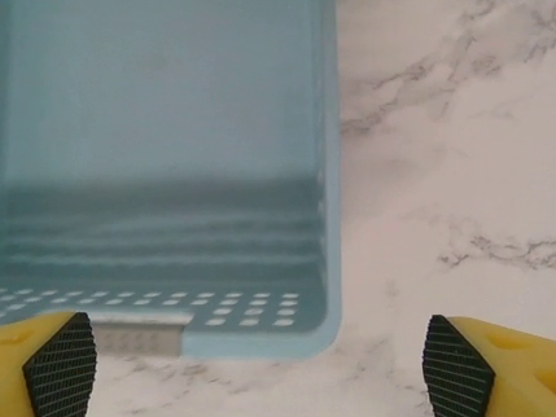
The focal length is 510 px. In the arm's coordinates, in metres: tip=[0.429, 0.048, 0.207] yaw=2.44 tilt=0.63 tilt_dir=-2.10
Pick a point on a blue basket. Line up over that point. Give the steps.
Blue basket: at (114, 126)
Going straight down, the gripper lands at: (304, 263)
Error right in the picture ≈ -0.111 m
Error up in the picture ≈ 0.080 m
Picture right, in the arm's axes = (cos(yaw), sin(yaw)) = (cos(2.44), sin(2.44)) = (-0.764, 0.645)
Picture up, in the arm's axes = (-sin(yaw), cos(yaw)) = (-0.645, -0.764)
Move = error right · picture right + error up · picture up = -0.111 · (-0.764, 0.645) + 0.080 · (-0.645, -0.764) = (0.033, -0.133) m
New position = tip + move = (0.429, 0.048) + (0.033, -0.133) = (0.462, -0.085) m
Length of the move = √(0.033² + (-0.133)²) = 0.137 m
Lined up before moving (within 0.02 m)? 0.137 ≥ 0.02, so no
